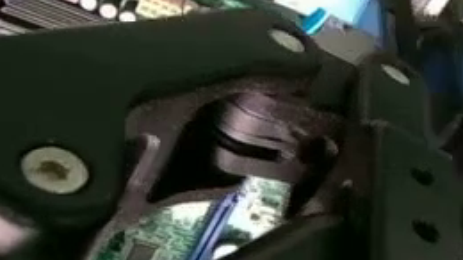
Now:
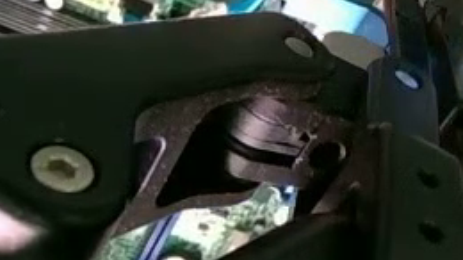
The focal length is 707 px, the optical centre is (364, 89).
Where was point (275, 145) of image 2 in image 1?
moved
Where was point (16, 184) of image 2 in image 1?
on the gripper
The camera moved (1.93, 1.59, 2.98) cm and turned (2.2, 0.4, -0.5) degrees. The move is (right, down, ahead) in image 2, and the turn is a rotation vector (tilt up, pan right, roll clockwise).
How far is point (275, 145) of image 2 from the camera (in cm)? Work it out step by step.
In image 1: it moved, so can't triangulate
Depth by eye: about 11.1 cm
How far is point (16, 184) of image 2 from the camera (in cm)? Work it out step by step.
In image 1: it moves with the camera, so can't triangulate
Depth by eye: about 6.6 cm
